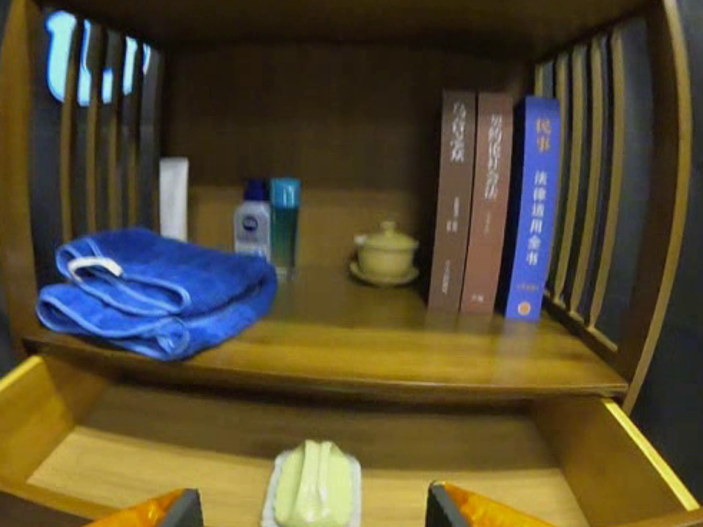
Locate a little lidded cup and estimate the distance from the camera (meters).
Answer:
(384, 252), 0.580 meters

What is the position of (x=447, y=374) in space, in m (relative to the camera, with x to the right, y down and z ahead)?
(0.077, 0.099, 0.354)

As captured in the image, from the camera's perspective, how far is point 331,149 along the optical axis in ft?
2.136

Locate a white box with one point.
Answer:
[173,196]

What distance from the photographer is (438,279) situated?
0.513 m

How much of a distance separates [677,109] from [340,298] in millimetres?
416

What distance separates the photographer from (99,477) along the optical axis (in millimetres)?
318

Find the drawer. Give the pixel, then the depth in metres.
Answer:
[108, 460], 0.343 metres

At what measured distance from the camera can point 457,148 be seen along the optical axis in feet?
1.568

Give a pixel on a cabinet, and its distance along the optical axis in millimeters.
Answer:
[337,195], 666 millimeters

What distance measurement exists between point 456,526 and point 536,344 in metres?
0.349

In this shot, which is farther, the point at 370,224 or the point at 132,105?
the point at 370,224

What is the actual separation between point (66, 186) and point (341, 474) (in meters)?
0.413

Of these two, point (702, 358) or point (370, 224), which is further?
point (702, 358)

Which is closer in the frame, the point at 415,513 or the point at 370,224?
the point at 415,513

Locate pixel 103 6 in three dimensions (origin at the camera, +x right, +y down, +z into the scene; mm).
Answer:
(-255, -326, 378)

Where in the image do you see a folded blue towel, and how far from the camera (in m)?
(151, 291), 0.378 m

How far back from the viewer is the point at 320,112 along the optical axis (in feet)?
2.097

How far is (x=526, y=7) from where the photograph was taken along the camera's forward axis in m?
0.392

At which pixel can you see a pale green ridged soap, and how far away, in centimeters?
(314, 486), 31.2 centimeters

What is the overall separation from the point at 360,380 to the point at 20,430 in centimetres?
29.1

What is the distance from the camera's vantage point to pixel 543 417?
1.399 feet

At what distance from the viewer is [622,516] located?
246 mm
